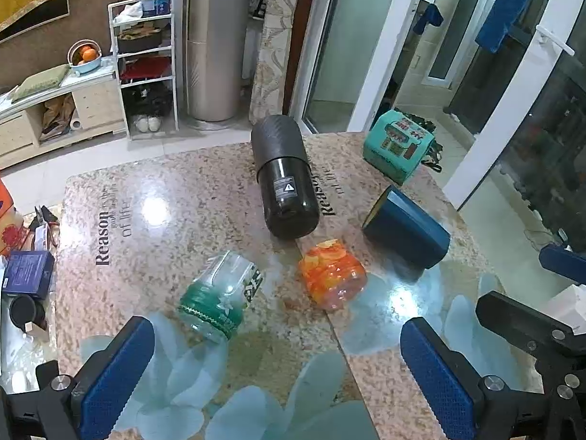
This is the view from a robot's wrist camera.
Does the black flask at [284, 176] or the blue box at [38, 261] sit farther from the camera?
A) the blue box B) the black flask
A
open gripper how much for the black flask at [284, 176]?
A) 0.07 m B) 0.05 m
A
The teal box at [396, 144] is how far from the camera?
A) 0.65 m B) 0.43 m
B
